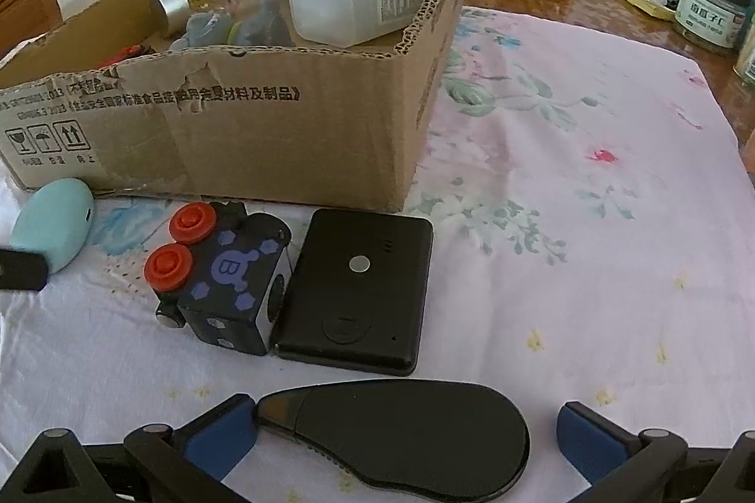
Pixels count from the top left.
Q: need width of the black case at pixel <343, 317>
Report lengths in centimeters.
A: 5.0
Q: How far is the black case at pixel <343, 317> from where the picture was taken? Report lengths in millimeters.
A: 160
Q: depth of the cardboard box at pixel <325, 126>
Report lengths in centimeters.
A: 15.5
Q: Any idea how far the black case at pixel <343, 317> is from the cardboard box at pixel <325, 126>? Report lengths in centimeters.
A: 6.8
